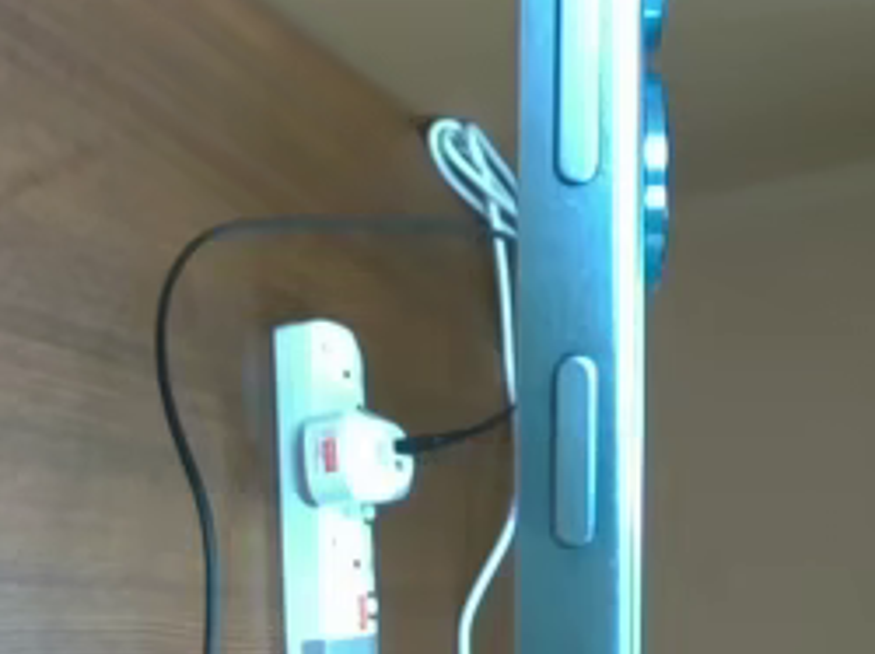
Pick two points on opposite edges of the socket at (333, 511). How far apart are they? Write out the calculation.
Actual size ≈ 4.8 cm
Endpoints: (282, 514), (370, 510)
Size in pixels = sqrt((370 - 282)^2 + (514 - 510)^2) = 88 px
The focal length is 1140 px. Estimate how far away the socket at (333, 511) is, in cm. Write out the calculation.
Distance = focal length * actual size / size in pixels = 1140 * 4.8 / 88 = 62.2 cm
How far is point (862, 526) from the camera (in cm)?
90.8
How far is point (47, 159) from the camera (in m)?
0.487
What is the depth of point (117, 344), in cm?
51.0
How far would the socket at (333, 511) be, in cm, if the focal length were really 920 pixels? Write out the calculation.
Distance = focal length * actual size / size in pixels = 920 * 4.8 / 88 = 50.2 cm
